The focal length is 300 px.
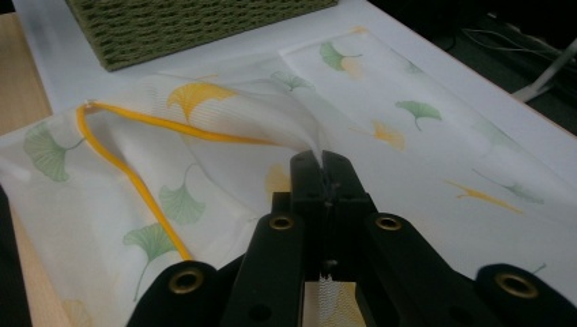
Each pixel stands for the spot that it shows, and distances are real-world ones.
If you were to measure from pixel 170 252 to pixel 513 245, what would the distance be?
0.978 feet

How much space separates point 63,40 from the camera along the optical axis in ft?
1.252

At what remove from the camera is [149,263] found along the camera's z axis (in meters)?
0.230

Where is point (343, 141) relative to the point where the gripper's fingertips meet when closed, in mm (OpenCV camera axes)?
(51, -30, 208)

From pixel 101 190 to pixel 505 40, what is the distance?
2206mm

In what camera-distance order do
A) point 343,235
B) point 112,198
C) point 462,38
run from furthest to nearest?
point 462,38 > point 112,198 > point 343,235

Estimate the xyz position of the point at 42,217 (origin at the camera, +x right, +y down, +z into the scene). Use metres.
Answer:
(-0.206, 0.045, 0.246)

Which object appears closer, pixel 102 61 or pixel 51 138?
pixel 51 138

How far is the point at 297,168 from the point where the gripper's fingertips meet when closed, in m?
0.014

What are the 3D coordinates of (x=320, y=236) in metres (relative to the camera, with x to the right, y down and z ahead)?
(0.009, 0.020, 0.081)

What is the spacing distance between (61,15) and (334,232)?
521 mm

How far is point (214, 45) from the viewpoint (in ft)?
1.324

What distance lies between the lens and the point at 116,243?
238 millimetres

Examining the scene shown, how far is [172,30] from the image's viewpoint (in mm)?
365

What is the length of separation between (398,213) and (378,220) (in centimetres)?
21.7

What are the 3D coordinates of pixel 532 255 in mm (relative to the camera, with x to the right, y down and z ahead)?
(217, 82, 261)

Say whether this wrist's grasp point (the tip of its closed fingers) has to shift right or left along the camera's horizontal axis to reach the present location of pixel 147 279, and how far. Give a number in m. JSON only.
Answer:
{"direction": "left", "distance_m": 0.115}

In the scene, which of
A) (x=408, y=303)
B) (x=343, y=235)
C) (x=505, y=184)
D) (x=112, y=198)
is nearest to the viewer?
(x=408, y=303)

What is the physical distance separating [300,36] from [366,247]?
0.419 meters

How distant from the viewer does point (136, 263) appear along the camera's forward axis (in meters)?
0.229

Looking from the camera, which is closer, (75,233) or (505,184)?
(75,233)

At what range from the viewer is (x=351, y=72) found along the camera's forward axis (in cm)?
39.3

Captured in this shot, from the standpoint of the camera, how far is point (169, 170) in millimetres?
268

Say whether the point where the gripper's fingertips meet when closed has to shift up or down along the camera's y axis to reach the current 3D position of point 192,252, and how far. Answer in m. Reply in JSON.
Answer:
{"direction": "down", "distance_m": 0.064}

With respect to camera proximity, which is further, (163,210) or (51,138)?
(51,138)

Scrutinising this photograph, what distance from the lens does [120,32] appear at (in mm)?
331

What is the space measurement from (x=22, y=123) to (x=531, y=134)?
0.568 m
